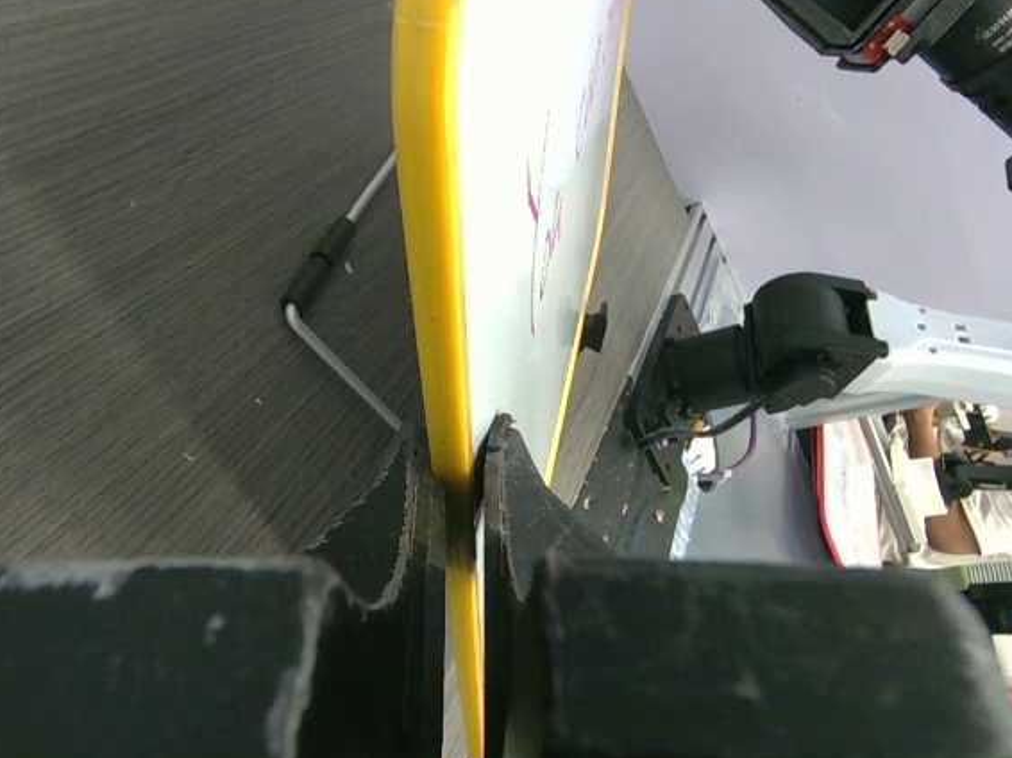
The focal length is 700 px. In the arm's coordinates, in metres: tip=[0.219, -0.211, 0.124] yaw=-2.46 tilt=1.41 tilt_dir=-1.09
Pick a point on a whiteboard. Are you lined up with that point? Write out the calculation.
Whiteboard: at (542, 20)
Where the gripper would land, going straight down: (175, 517)
Offset right in the picture ≈ -0.027 m (measured parallel to the ground, though from here the point appears right of the landing spot)
Offset up in the picture ≈ 0.068 m
Picture right, in the arm's axes = (cos(yaw), sin(yaw)) = (cos(-2.46), sin(-2.46)) = (-0.777, -0.630)
Picture up, in the arm's axes = (-sin(yaw), cos(yaw)) = (0.630, -0.777)
Move = offset right · picture right + offset up · picture up = -0.027 · (-0.777, -0.630) + 0.068 · (0.630, -0.777) = (0.064, -0.036) m
Goal = tip + move = (0.219, -0.211) + (0.064, -0.036) = (0.283, -0.247) m
Length of the move = √(0.064² + (-0.036)²) = 0.073 m
Lined up (within 0.02 m)? 0.073 ≥ 0.02, so no
